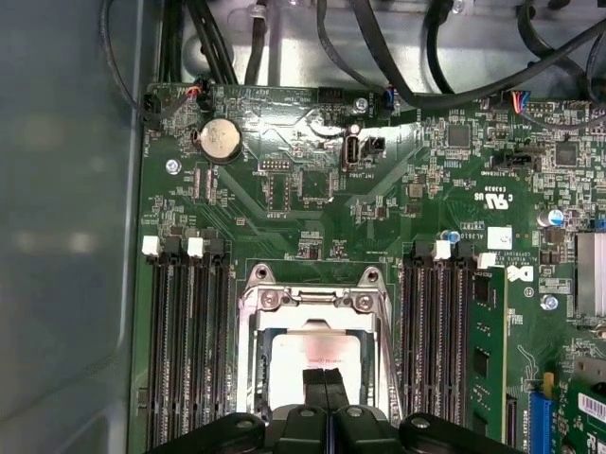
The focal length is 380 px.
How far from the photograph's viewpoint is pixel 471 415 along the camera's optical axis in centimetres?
18.2

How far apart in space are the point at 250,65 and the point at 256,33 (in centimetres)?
2.0

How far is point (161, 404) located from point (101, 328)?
5.1 centimetres

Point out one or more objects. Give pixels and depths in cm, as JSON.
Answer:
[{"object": "green motherboard", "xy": [285, 188], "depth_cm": 19.1}, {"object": "cpu", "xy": [316, 353], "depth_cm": 17.9}]

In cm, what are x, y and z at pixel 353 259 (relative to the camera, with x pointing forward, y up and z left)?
(19.1, -1.5, -2.7)

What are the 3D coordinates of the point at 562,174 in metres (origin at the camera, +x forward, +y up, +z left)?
(0.196, 0.030, -0.138)

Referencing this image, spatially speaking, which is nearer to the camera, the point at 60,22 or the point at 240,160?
the point at 60,22

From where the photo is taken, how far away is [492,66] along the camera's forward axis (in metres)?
0.21

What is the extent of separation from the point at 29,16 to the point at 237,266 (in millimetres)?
123

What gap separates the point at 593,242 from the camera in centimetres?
18.4

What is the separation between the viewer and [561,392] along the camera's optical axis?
6.83 inches

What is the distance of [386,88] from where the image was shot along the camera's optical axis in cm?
17.3

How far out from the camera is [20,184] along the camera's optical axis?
11.0 cm

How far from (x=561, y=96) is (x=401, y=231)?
125mm

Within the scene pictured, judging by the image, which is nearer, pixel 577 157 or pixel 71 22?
pixel 71 22

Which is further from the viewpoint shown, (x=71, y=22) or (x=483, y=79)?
(x=483, y=79)

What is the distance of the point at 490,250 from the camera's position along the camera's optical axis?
0.19m

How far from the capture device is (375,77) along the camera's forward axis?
8.18 inches
